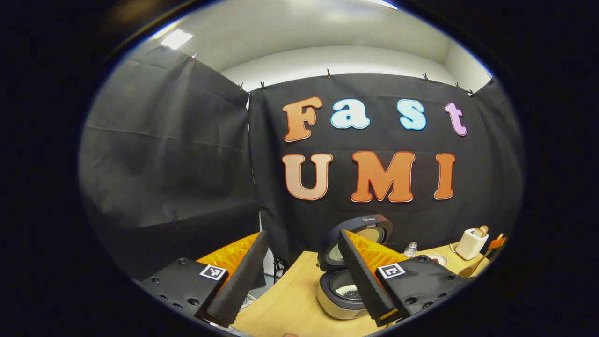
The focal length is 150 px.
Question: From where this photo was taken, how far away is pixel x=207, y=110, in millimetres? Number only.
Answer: 648

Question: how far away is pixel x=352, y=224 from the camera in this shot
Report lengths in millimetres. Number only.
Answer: 335

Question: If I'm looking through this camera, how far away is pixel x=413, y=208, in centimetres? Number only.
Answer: 64.3

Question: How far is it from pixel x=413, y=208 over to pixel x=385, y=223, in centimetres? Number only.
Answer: 52.4

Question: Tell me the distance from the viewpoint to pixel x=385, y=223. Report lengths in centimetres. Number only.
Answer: 33.7

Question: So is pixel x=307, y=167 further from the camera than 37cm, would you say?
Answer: Yes.

